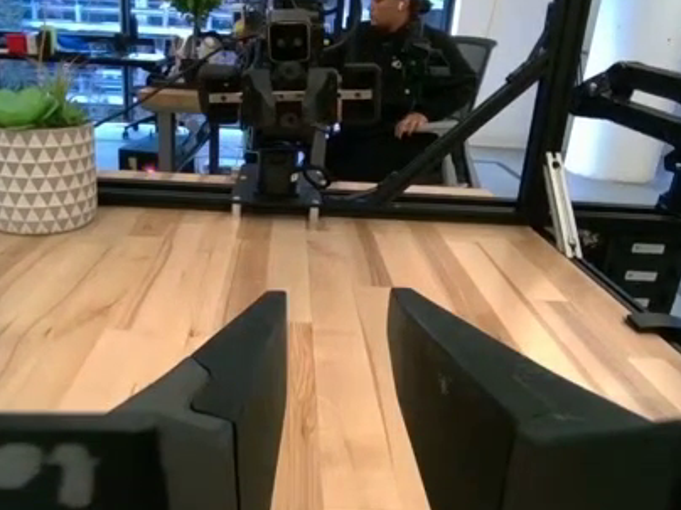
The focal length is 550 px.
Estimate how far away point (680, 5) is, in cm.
336.8
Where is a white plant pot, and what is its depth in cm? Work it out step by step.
Position in the image: (37, 162)
Opposite edges: (37, 131), (38, 233)
Size in pixels = √((38 − 37)² + (233 − 131)²) = 102 px
Real size ≈ 12.2 cm
Depth = focal length × real size / size in pixels = 550 × 12.2 / 102 = 65.8 cm
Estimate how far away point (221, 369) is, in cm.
7.2
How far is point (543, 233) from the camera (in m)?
0.763
